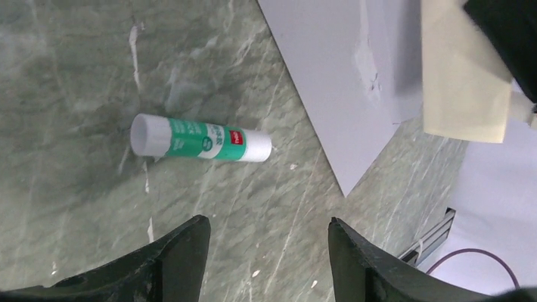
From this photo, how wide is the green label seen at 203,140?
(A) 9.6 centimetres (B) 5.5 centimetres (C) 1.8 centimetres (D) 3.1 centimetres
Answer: (C) 1.8 centimetres
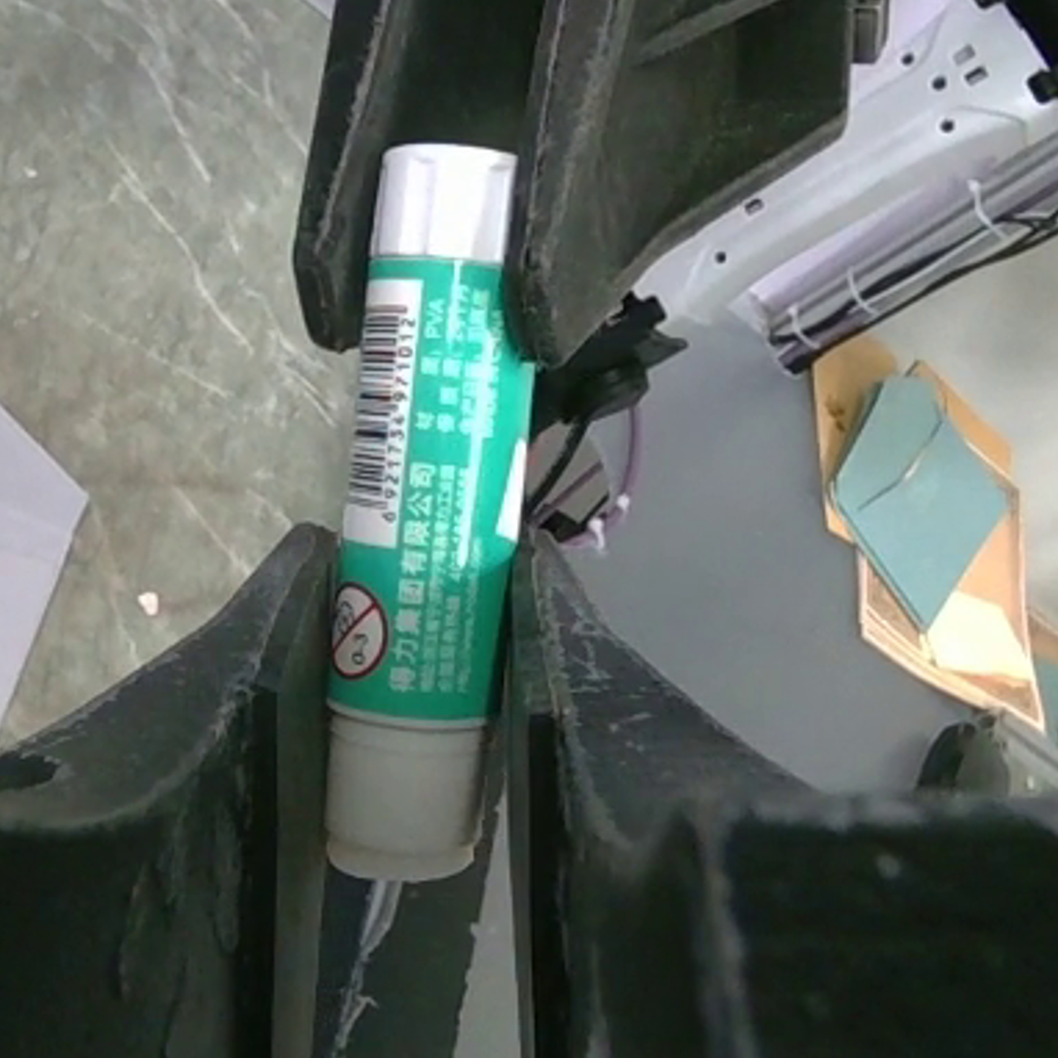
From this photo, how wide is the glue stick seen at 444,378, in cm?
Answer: 1.9 centimetres.
